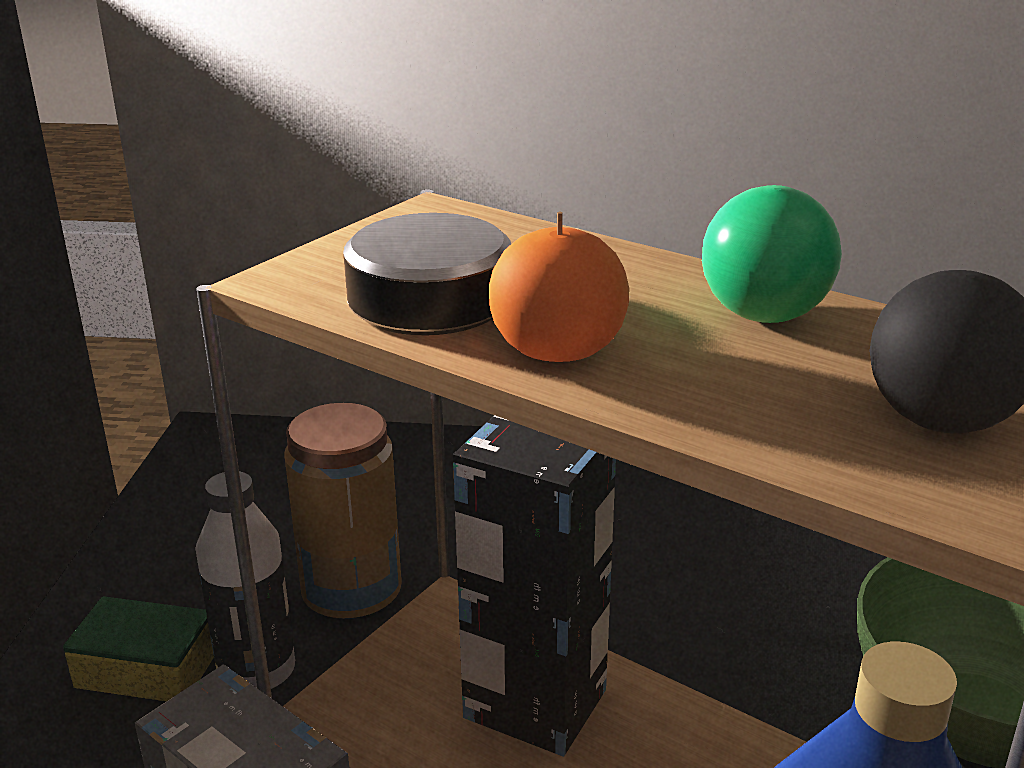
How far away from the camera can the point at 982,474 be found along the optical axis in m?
0.450

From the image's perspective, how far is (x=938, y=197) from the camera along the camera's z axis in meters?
0.964

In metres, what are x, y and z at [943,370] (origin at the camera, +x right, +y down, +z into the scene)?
(0.166, -0.005, 0.440)

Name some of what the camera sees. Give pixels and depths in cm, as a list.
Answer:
- sponge (139, 649): 78.6 cm
- jar (343, 509): 81.7 cm

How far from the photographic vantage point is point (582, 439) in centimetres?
49.5

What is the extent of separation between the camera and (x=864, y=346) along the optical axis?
1.795 feet

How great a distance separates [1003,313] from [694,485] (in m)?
0.136

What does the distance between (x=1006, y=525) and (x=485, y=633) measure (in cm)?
37.1

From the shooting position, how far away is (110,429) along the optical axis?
2.829 meters

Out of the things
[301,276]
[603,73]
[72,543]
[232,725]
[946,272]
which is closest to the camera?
[946,272]

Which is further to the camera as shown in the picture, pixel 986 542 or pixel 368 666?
pixel 368 666

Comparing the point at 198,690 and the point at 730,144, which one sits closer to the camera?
the point at 198,690

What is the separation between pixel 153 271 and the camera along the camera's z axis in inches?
42.50

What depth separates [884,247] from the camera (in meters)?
0.990

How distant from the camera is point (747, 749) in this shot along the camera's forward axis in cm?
73.7

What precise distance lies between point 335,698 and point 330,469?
156mm

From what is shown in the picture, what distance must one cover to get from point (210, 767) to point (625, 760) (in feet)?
0.842

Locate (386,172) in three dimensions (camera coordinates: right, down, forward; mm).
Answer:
(-110, -186, 1007)
